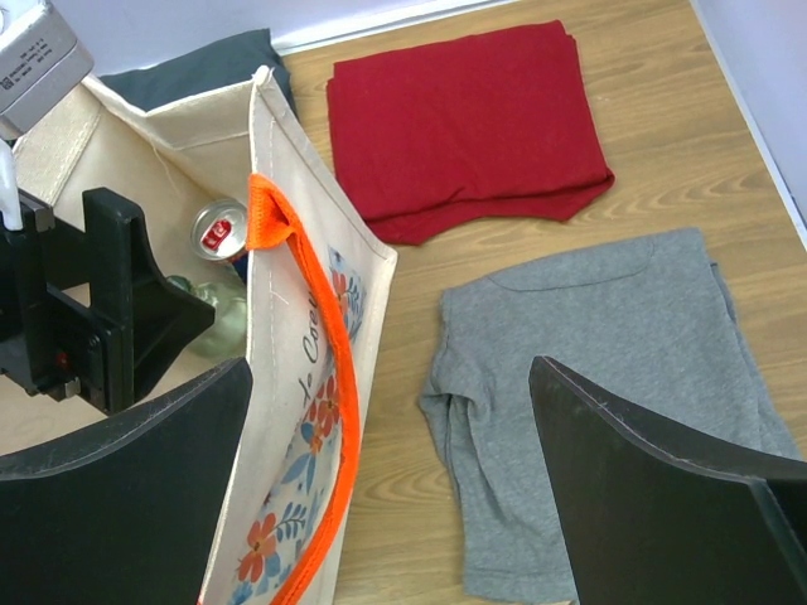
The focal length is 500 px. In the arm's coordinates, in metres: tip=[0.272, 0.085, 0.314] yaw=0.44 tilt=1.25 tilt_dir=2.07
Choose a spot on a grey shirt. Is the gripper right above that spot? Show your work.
Grey shirt: at (634, 314)
Going straight down, the gripper lands at: (455, 450)
Offset right in the image ~ 0.155 m
Offset up in the image ~ 0.104 m
Image right, in the arm's axes = (cos(yaw), sin(yaw)) = (cos(0.44), sin(0.44)) = (0.905, 0.426)
Image up, in the arm's axes = (-sin(yaw), cos(yaw)) = (-0.426, 0.905)
Move = offset right * image right + offset up * image up = 0.155 * (0.905, 0.426) + 0.104 * (-0.426, 0.905) = (0.096, 0.160) m
Goal = tip + move = (0.272, 0.085) + (0.096, 0.160) = (0.368, 0.245) m
Distance to move = sqrt(0.096**2 + 0.160**2) = 0.187 m
Lined up (within 0.02 m)? 0.187 >= 0.02, so no
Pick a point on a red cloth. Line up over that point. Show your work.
Red cloth: at (452, 132)
Going straight down, the gripper lands at: (455, 450)
Offset right in the image ~ 0.011 m
Offset up in the image ~ 0.317 m
Image right, in the arm's axes = (cos(yaw), sin(yaw)) = (cos(0.44), sin(0.44)) = (0.905, 0.426)
Image up, in the arm's axes = (-sin(yaw), cos(yaw)) = (-0.426, 0.905)
Move = offset right * image right + offset up * image up = 0.011 * (0.905, 0.426) + 0.317 * (-0.426, 0.905) = (-0.125, 0.292) m
Goal = tip + move = (0.272, 0.085) + (-0.125, 0.292) = (0.147, 0.377) m
Distance to move = sqrt((-0.125)**2 + 0.292**2) = 0.318 m
Lined up to begin with (within 0.02 m)? 0.318 >= 0.02, so no
